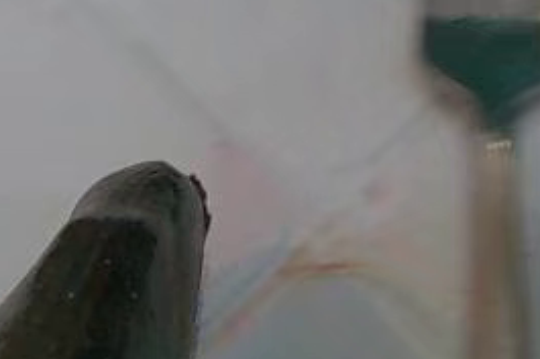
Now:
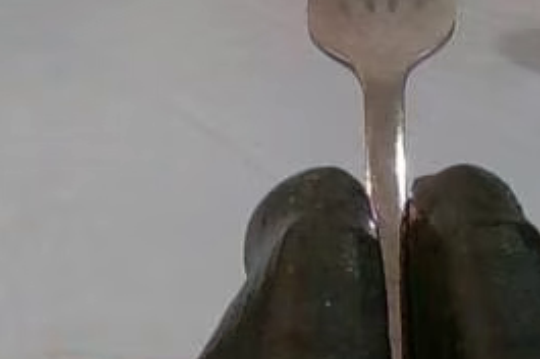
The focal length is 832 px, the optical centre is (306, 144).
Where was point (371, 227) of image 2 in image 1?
on the gripper
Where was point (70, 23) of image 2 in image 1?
out of view
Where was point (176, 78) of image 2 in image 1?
out of view
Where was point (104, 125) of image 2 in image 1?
out of view
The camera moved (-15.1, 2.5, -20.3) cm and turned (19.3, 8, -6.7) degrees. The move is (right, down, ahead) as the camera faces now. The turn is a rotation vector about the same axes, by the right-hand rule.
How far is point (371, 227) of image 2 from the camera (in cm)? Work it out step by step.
Match in image 1: it moves with the camera, so can't triangulate
Depth by eye ≈ 8.4 cm
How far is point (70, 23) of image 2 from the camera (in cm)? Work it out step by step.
Match in image 1: out of view, so can't triangulate
Depth by eye ≈ 43.3 cm
